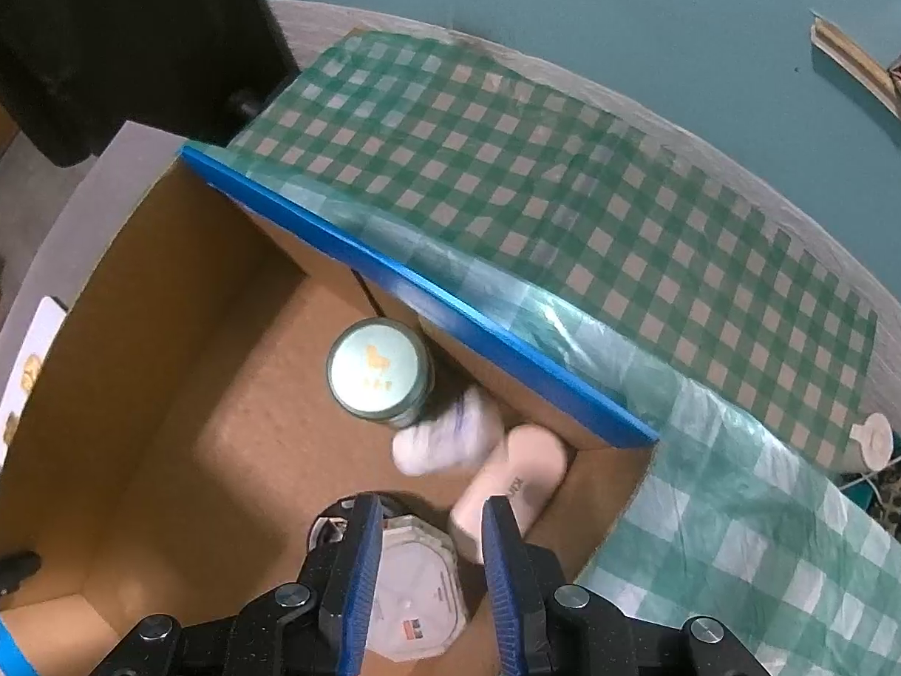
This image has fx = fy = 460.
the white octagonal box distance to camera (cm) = 18.3
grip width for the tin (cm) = 4.5
